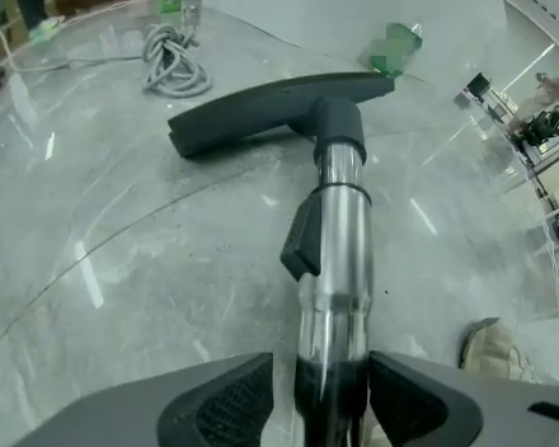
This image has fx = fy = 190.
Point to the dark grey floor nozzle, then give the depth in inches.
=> [276, 103], 6.5 inches
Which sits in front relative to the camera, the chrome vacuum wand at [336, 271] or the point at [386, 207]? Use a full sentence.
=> The nearer to the camera, of the chrome vacuum wand at [336, 271] and the point at [386, 207], is the chrome vacuum wand at [336, 271].
